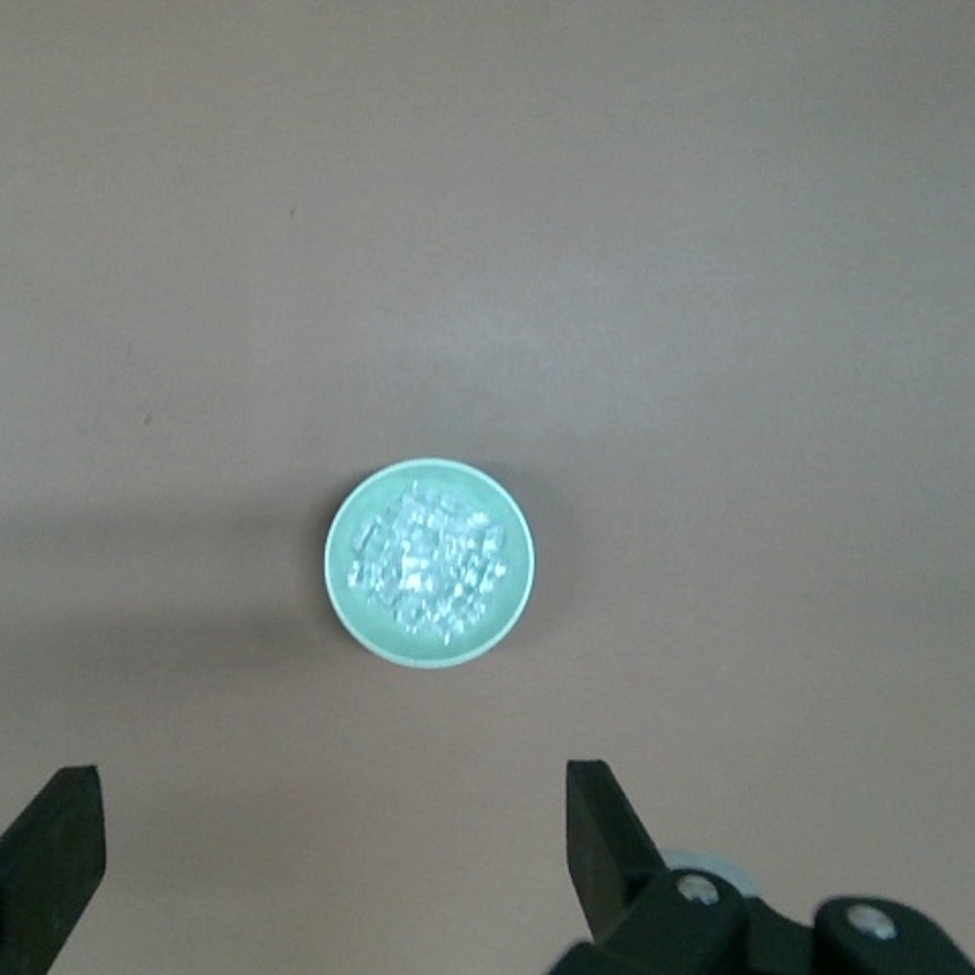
measured fingertip distance to the bowl (inches) = 14.7
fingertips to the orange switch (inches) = No orange switch visible.
